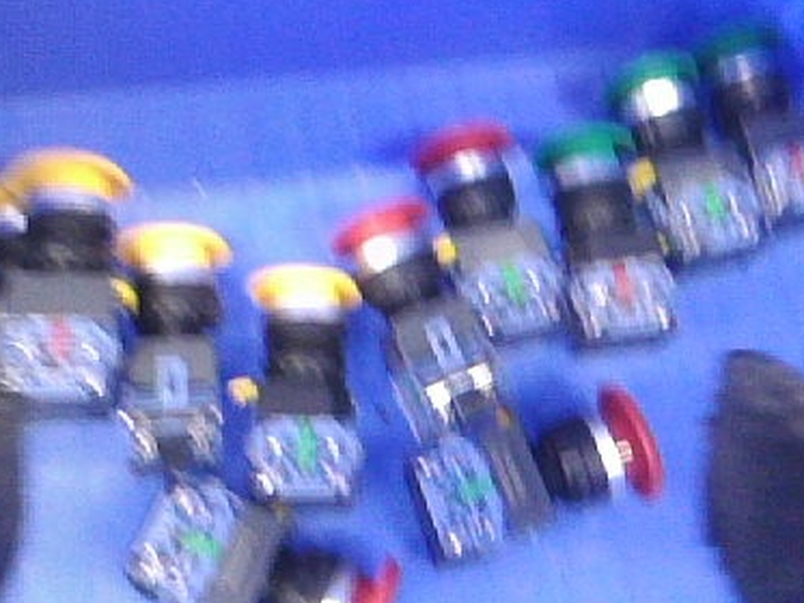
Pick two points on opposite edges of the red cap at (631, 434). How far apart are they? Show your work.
Actual size ≈ 3.7 cm
Endpoints: (610, 384), (657, 495)
Apparent size = sqrt((657 - 610)^2 + (495 - 384)^2) = 121 px
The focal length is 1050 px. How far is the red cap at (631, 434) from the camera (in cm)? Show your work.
Distance = focal length * actual size / apparent size = 1050 * 3.7 / 121 = 32.1 cm
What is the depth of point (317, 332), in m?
0.348
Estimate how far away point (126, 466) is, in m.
0.345
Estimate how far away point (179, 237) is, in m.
0.352
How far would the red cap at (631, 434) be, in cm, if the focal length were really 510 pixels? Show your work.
Distance = focal length * actual size / apparent size = 510 * 3.7 / 121 = 15.6 cm
